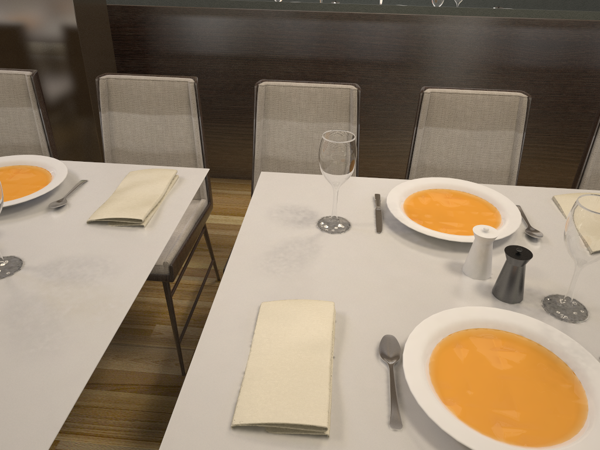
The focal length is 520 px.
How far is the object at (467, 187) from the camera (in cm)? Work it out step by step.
Edges: (386, 198), (521, 221)
Real size ~ 33.7 cm
Size in pixels = sqrt((521 - 386)**2 + (221 - 198)**2) = 137 px
Distance from the camera = focal length * real size / size in pixels = 520 * 33.7 / 137 = 127.9 cm
